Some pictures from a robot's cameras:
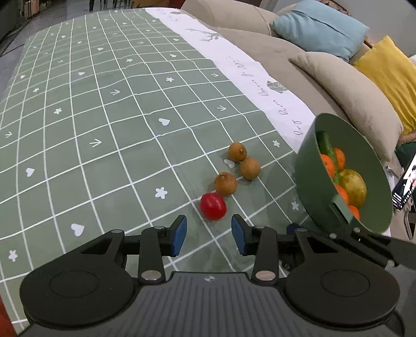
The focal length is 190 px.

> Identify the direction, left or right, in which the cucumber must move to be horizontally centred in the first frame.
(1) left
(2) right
1
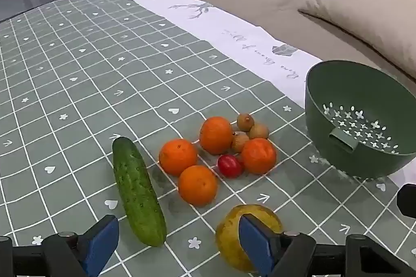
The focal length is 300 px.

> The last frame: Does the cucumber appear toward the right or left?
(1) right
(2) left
2
